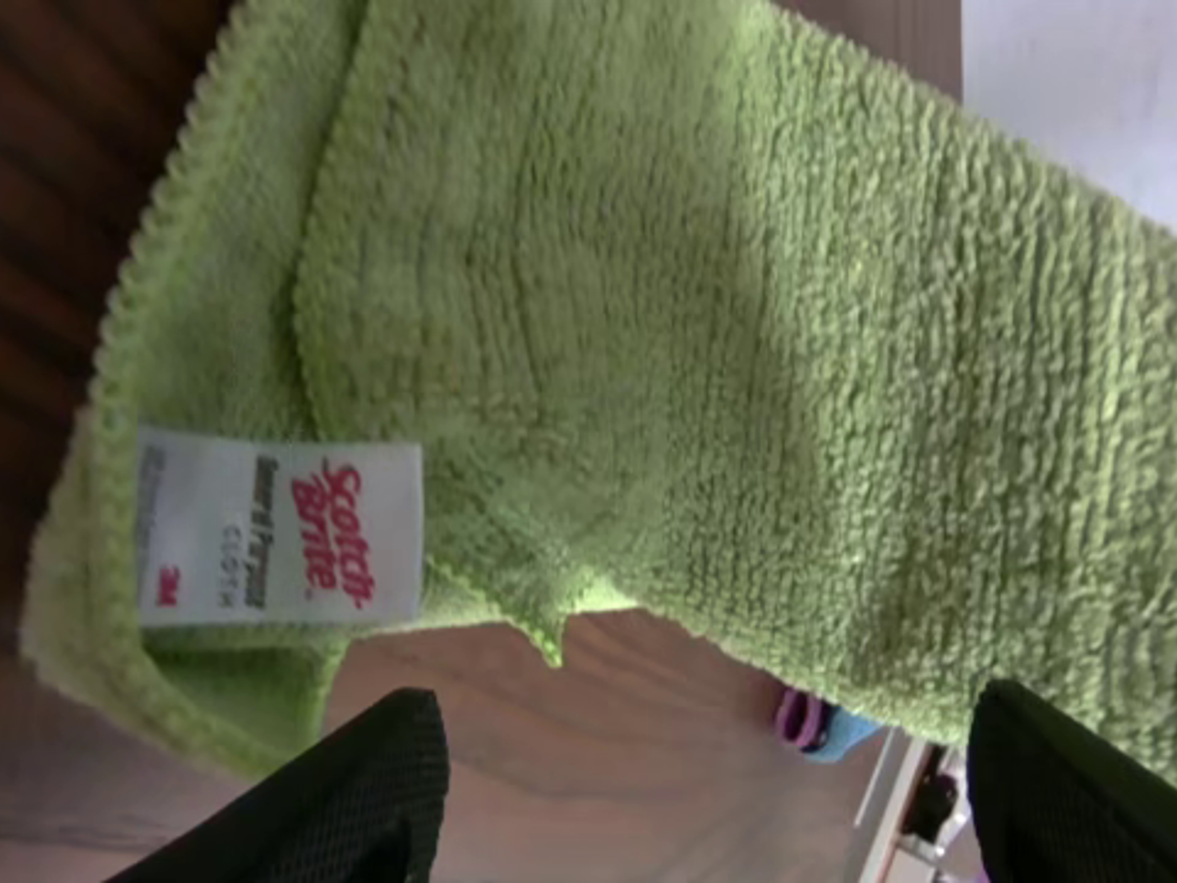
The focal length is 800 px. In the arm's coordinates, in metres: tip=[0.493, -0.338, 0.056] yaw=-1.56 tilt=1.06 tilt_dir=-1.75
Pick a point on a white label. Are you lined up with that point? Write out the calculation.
White label: pixel (280, 526)
Spot straight below the gripper: (429, 596)
Error right in the picture ≈ -0.014 m
Error up in the picture ≈ 0.021 m
Picture right, in the arm's axes = (cos(yaw), sin(yaw)) = (cos(-1.56), sin(-1.56)) = (0.011, -1.000)
Picture up, in the arm's axes = (-sin(yaw), cos(yaw)) = (1.000, 0.011)
Move = error right · picture right + error up · picture up = -0.014 · (0.011, -1.000) + 0.021 · (1.000, 0.011) = (0.021, 0.014) m
Target = tip + move = (0.493, -0.338) + (0.021, 0.014) = (0.514, -0.324) m
Length of the move = √(0.021² + 0.014²) = 0.025 m
Lined up (within 0.02 m)? 0.025 ≥ 0.02, so no
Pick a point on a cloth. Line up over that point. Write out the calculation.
Cloth: pixel (837, 396)
Spot straight below the gripper: (429, 596)
Error right in the picture ≈ 0.048 m
Error up in the picture ≈ 0.019 m
Picture right, in the arm's axes = (cos(yaw), sin(yaw)) = (cos(-1.56), sin(-1.56)) = (0.011, -1.000)
Picture up, in the arm's axes = (-sin(yaw), cos(yaw)) = (1.000, 0.011)
Move = error right · picture right + error up · picture up = 0.048 · (0.011, -1.000) + 0.019 · (1.000, 0.011) = (0.020, -0.048) m
Target = tip + move = (0.493, -0.338) + (0.020, -0.048) = (0.513, -0.386) m
Length of the move = √(0.020² + (-0.048)²) = 0.052 m
Lined up already (within 0.02 m)? 0.052 ≥ 0.02, so no
